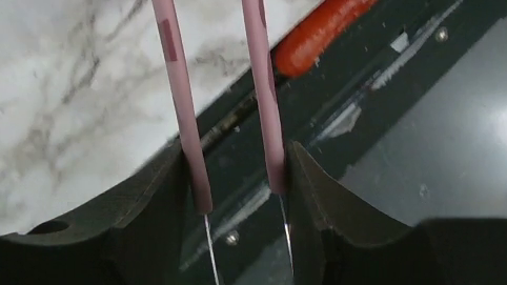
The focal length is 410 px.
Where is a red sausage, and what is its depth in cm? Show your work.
Position in the image: (300, 49)
Edge pixels: (317, 8), (341, 33)
Size in the image = sqrt((341 - 317)^2 + (33 - 8)^2) = 35 px
Actual size: about 2.4 cm
Distance from the camera = focal length * actual size / size in the image = 410 * 2.4 / 35 = 28.1 cm
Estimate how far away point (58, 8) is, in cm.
19.8
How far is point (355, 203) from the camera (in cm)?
8.9
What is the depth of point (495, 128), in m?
0.474
